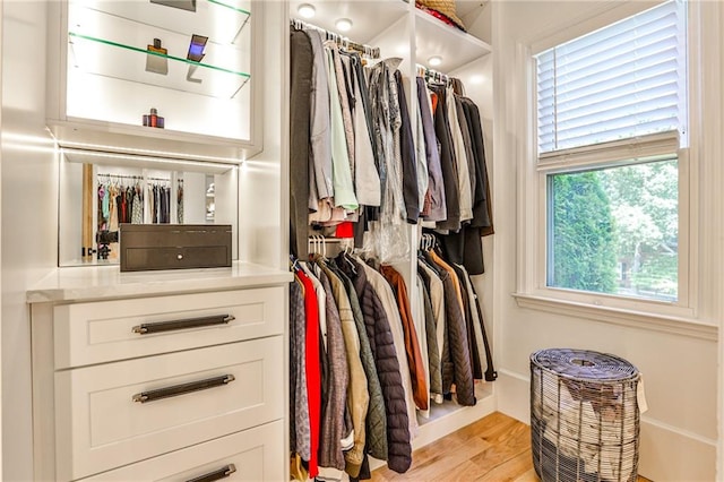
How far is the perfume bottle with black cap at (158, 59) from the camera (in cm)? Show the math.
Endpoints: (158, 38), (156, 73)
True size ≈ 13.0 cm
Size in the image = √((158 - 156)² + (73 - 38)²) = 35 px
Focal length ≈ 360 px
Depth = focal length × true size / size in the image = 360 × 13.0 / 35 = 133.7 cm
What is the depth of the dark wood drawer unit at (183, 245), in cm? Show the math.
Endpoints: (119, 248), (232, 248)
True size ≈ 37.3 cm
Size in the image = 232 - 119 = 113 px
Depth = focal length × true size / size in the image = 360 × 37.3 / 113 = 118.8 cm
